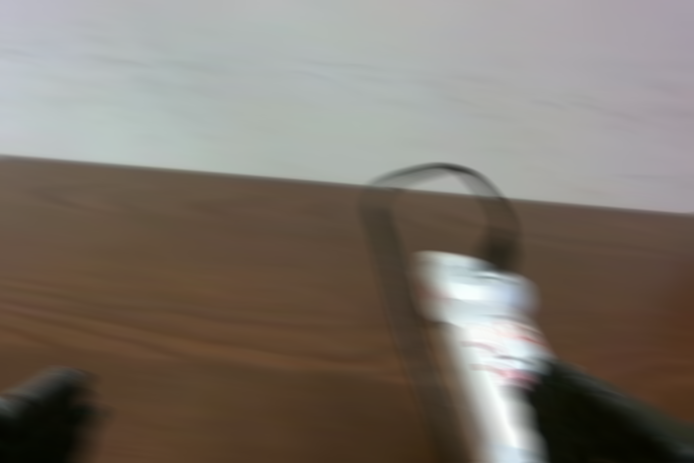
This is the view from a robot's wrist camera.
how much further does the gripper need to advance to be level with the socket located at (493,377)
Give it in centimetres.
16 cm
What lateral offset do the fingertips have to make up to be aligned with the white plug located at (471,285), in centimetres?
13 cm right
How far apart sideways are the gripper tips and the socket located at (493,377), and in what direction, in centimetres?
13 cm right
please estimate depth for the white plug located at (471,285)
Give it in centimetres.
33 cm
